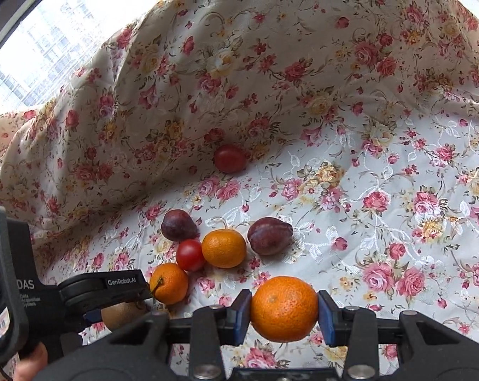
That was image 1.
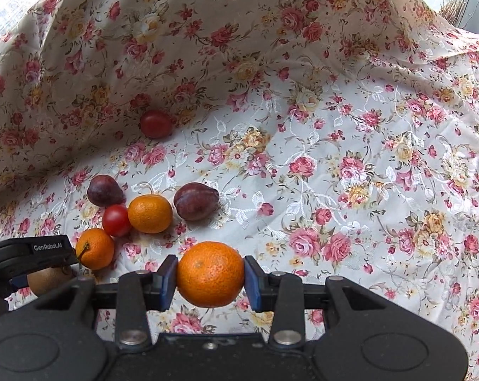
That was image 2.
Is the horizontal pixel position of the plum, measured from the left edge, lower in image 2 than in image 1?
Yes
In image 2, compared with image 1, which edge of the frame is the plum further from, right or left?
Right
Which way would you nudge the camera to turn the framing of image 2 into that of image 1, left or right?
Left
